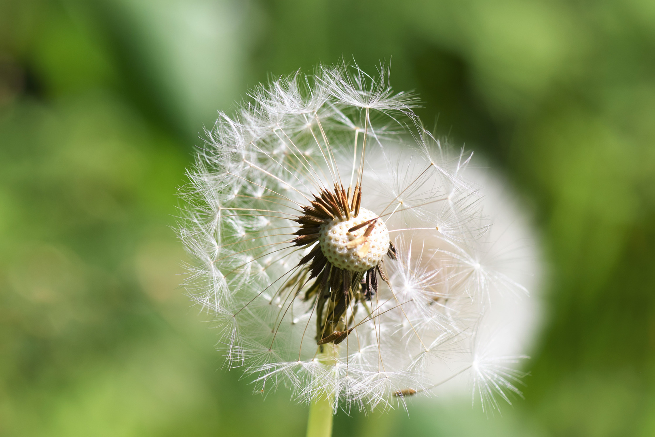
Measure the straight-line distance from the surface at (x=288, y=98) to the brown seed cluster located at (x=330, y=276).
Roughly 2.9 centimetres.
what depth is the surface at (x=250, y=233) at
Roughly 9.0 centimetres.
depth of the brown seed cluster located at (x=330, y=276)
Roughly 7.0 centimetres.
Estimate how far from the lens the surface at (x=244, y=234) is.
Roughly 8.6 centimetres.
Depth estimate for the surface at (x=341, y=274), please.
Roughly 6.9 centimetres.
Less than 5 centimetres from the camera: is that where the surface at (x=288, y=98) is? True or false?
False.
